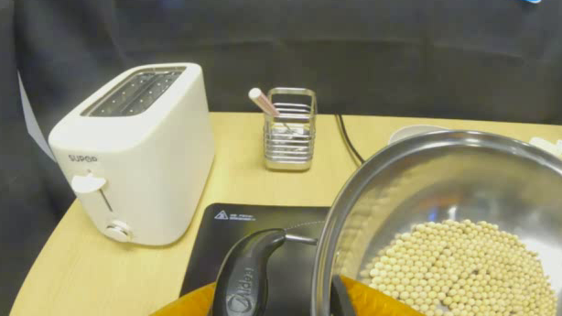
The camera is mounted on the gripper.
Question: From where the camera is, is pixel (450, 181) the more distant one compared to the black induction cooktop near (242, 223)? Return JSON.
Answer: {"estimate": false}

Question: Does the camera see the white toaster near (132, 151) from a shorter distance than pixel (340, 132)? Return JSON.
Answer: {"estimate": true}

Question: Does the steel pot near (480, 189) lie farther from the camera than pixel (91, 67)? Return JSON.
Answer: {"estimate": false}

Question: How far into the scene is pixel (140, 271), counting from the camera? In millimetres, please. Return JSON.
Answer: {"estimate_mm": 294}

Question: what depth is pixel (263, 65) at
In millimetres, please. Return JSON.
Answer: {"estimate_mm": 568}

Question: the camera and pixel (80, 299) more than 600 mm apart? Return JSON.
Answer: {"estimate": false}

